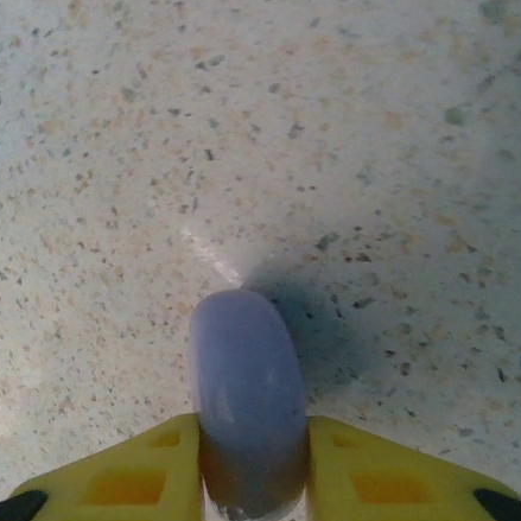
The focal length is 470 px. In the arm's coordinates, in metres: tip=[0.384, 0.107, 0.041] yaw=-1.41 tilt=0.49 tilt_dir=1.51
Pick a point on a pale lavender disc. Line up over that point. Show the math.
Pale lavender disc: pixel (246, 372)
Spot straight below the gripper: (256, 440)
Error right in the image ≈ 0.000 m
Error up in the image ≈ 0.018 m
Image right, in the arm's axes = (cos(yaw), sin(yaw)) = (cos(-1.41), sin(-1.41)) = (0.160, -0.987)
Image up, in the arm's axes = (-sin(yaw), cos(yaw)) = (0.987, 0.160)
Move = error right × image right + error up × image up = 0.000 × (0.160, -0.987) + 0.018 × (0.987, 0.160) = (0.018, 0.003) m
New position = tip + move = (0.384, 0.107) + (0.018, 0.003) = (0.402, 0.110) m
Length of the move = √(0.018² + 0.003²) = 0.018 m
Lined up before the move (within 0.02 m)? 0.018 < 0.02, so yes
